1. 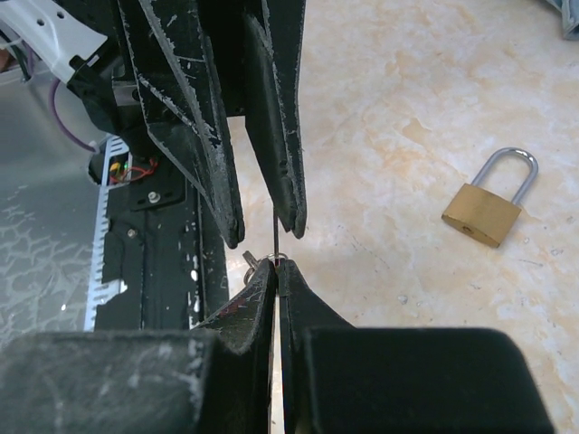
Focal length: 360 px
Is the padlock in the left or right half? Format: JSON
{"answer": "right"}
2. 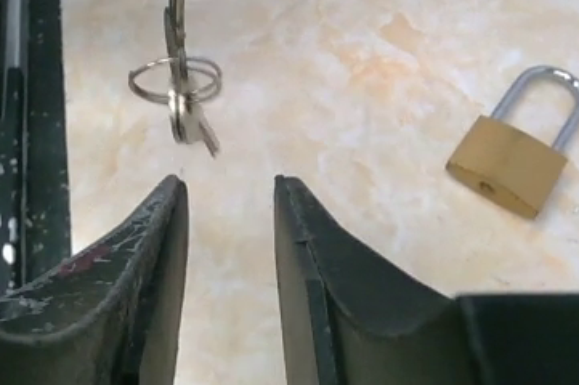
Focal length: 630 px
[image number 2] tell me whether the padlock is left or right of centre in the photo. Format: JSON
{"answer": "right"}
